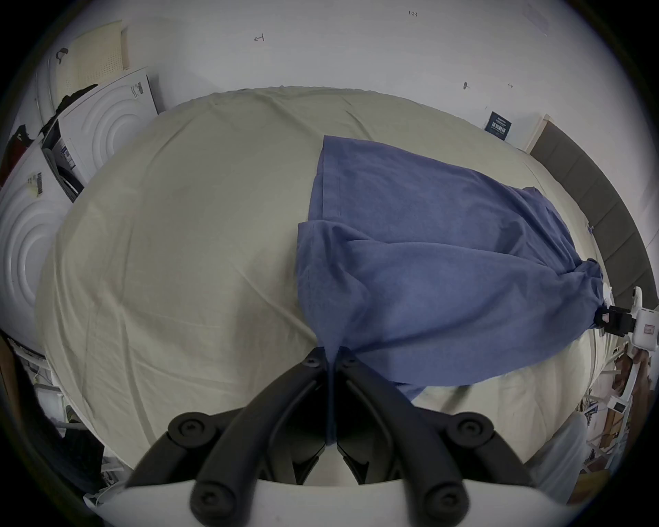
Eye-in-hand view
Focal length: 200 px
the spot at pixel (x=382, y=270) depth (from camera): 161 mm
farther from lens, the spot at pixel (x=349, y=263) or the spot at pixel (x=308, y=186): The spot at pixel (x=308, y=186)
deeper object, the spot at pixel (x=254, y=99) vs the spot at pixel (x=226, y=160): The spot at pixel (x=254, y=99)
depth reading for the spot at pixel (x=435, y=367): 129 mm
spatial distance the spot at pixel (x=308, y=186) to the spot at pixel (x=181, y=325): 193 mm
